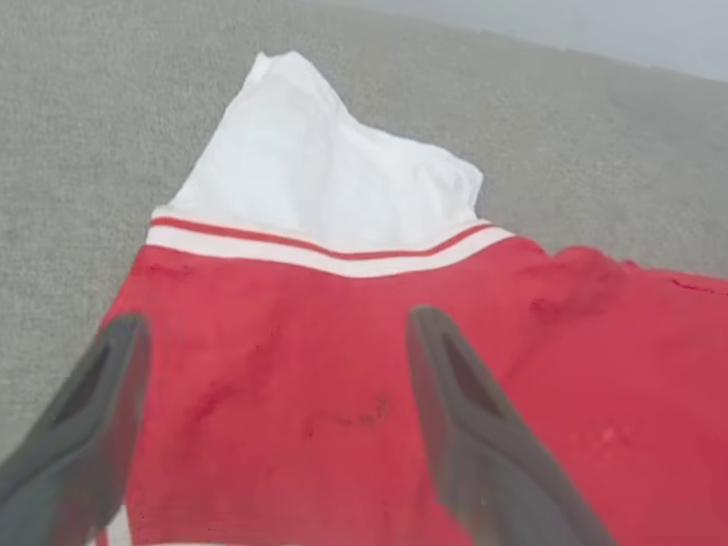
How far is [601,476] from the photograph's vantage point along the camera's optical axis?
0.874 ft

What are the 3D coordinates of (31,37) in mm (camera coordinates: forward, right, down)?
(308, -164, -117)

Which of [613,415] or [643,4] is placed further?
[643,4]

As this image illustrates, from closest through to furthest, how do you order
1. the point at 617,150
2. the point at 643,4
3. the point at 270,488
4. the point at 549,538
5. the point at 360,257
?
1. the point at 549,538
2. the point at 270,488
3. the point at 360,257
4. the point at 617,150
5. the point at 643,4

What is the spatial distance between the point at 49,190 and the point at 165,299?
0.072 meters

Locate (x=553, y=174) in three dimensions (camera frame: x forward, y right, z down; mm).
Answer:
(376, 105, -56)

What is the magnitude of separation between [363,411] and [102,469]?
164mm

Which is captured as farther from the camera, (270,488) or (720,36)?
(720,36)

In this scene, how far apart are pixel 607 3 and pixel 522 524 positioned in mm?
741

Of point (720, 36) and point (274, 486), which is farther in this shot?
point (720, 36)

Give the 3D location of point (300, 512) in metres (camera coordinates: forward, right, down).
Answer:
(0.208, -0.021, 0.077)

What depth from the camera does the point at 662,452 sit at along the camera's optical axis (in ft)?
0.932

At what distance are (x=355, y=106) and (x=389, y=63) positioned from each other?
0.059m

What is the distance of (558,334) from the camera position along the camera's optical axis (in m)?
0.301

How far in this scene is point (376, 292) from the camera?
27.2cm

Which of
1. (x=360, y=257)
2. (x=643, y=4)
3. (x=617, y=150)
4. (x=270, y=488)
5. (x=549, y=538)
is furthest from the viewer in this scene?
(x=643, y=4)

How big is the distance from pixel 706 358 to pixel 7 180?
326 mm

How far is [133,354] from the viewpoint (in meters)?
0.092

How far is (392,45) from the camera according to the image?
41.3 cm

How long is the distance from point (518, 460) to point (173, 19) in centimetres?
34.6

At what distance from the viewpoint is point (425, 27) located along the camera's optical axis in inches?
17.53

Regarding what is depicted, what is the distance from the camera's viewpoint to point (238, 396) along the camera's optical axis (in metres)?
0.221

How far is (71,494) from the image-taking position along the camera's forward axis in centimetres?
7.1
